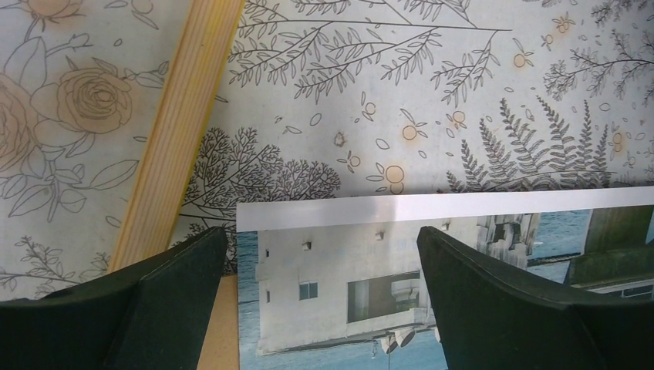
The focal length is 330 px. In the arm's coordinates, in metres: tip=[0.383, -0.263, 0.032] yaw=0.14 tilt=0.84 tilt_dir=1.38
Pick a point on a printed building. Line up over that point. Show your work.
Printed building: pixel (344, 288)
Where the gripper would land: (316, 225)
Offset right in the picture ≈ 0.016 m
Offset up in the picture ≈ -0.035 m
Picture right, in the arm's axes = (cos(yaw), sin(yaw)) = (cos(0.14), sin(0.14)) = (0.990, 0.140)
Picture up, in the arm's axes = (-sin(yaw), cos(yaw)) = (-0.140, 0.990)
Move = offset right × picture right + offset up × picture up = 0.016 × (0.990, 0.140) + (-0.035) × (-0.140, 0.990) = (0.021, -0.032) m
Goal = tip + move = (0.383, -0.263) + (0.021, -0.032) = (0.404, -0.295) m
Distance to move = √(0.021² + (-0.032)²) = 0.038 m
Lined up before the move (within 0.02 m)? 0.038 ≥ 0.02, so no
